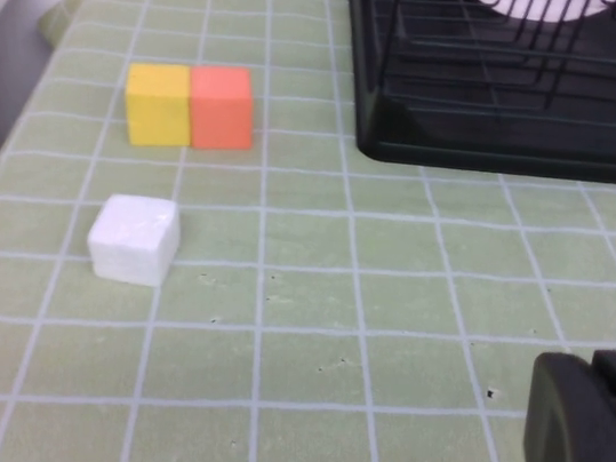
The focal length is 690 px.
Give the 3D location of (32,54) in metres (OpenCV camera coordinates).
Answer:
(-0.281, -0.181, 0.714)

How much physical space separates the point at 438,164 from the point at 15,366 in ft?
0.871

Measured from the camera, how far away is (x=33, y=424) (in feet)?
0.918

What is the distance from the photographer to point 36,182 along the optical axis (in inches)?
15.34

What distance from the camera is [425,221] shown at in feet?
1.290

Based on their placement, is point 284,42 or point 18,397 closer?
point 18,397

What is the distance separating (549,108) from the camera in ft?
1.470

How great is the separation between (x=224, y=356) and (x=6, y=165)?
186mm

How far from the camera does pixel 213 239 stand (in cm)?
36.8

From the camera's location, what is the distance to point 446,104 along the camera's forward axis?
0.422 metres

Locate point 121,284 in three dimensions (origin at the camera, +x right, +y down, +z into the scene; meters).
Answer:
(-0.091, 0.026, 0.339)

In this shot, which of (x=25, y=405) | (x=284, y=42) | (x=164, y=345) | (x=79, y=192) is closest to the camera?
(x=25, y=405)

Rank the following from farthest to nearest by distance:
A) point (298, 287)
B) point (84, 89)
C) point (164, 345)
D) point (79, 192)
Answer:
point (84, 89), point (79, 192), point (298, 287), point (164, 345)

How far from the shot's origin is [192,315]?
1.076 feet

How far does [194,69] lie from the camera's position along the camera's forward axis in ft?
1.392

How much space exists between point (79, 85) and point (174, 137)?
95mm

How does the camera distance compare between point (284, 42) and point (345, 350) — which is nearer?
point (345, 350)

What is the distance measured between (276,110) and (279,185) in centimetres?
8.3

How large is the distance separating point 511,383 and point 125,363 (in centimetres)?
17.3

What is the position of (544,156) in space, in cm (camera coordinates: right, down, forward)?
(14.8, -4.7, 43.1)

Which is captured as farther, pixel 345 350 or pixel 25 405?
pixel 345 350

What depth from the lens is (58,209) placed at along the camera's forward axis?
0.374 metres

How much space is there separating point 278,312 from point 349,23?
0.326m
